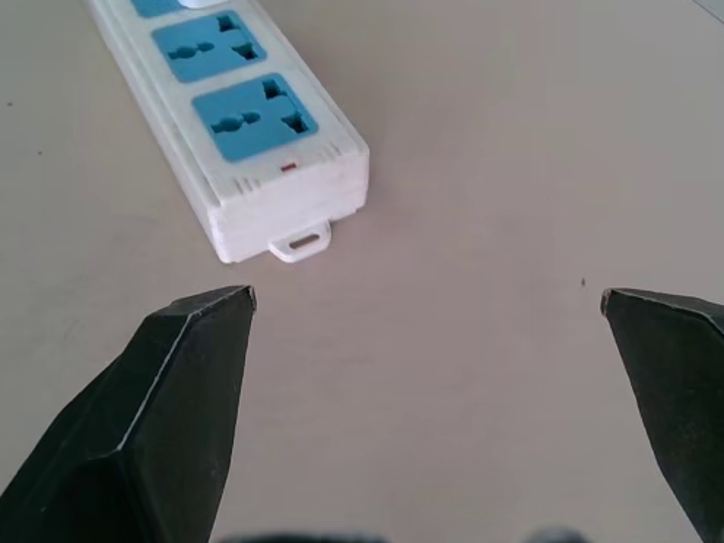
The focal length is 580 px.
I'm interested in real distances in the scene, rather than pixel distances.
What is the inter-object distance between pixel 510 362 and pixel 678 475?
0.404 feet

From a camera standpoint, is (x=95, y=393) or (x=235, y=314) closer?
(x=95, y=393)

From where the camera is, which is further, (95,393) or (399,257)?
(399,257)

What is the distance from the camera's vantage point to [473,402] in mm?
194

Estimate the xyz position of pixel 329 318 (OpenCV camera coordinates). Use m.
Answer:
(-0.012, 0.017, 0.210)

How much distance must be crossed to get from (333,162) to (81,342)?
10.4cm

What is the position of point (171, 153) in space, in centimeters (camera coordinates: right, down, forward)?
(-6.9, -4.3, 21.1)

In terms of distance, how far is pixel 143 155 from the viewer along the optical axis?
9.55 inches

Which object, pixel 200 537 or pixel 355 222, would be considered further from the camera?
pixel 355 222

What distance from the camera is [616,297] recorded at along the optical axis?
99mm

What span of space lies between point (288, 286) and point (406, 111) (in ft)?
0.348

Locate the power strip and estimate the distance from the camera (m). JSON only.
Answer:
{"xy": [218, 83], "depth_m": 0.211}

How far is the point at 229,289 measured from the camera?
101 mm

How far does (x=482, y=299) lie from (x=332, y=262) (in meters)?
0.059

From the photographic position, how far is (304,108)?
20.7 cm

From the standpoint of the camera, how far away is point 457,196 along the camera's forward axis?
244 millimetres

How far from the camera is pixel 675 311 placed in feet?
0.263

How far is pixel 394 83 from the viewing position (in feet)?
0.903
